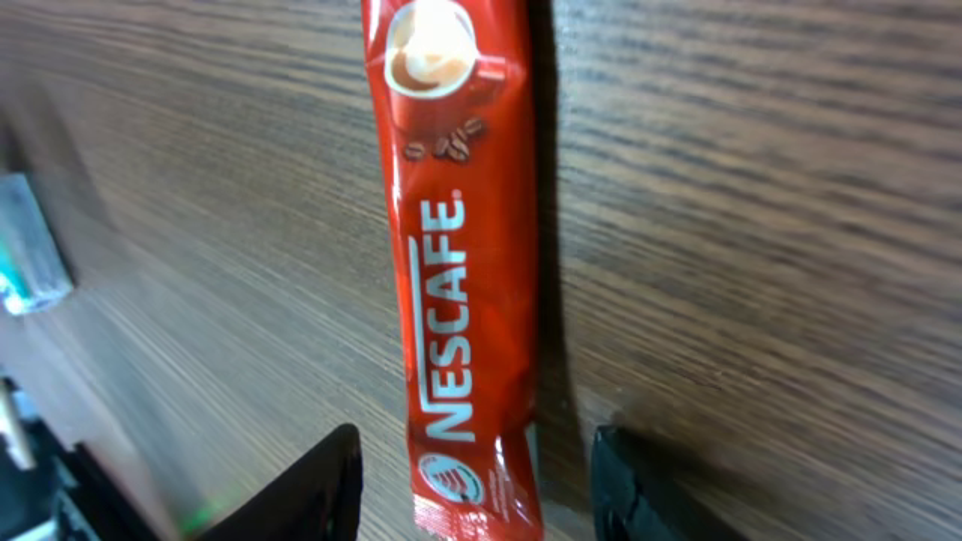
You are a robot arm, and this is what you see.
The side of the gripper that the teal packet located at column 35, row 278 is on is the left.
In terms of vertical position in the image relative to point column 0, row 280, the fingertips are further down.
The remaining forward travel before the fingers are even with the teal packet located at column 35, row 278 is 17.1 cm.
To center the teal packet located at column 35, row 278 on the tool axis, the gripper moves 24.9 cm left and 4.6 cm down.
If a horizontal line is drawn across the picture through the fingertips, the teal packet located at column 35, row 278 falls above it.
